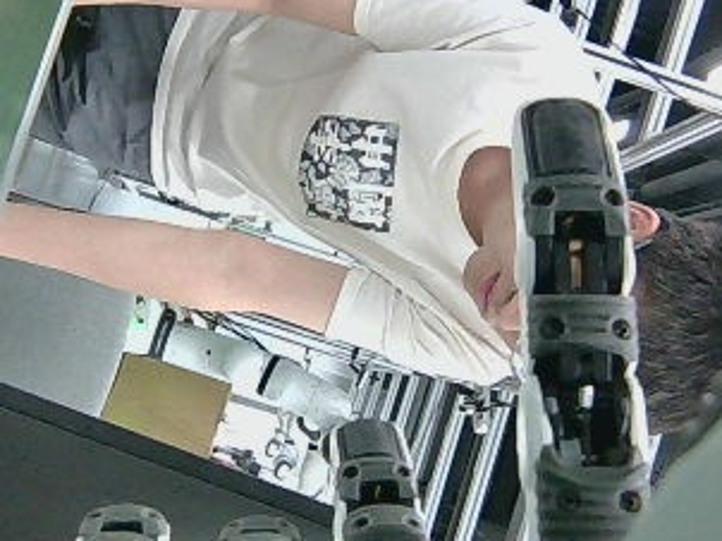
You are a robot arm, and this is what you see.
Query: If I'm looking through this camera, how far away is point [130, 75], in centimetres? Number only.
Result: 136.7
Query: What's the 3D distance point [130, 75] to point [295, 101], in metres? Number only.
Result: 0.232
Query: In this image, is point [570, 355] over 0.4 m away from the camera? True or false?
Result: False
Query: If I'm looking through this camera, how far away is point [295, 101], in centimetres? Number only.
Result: 128.0
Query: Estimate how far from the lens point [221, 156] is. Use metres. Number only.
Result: 1.352
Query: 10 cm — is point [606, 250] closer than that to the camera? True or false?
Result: False
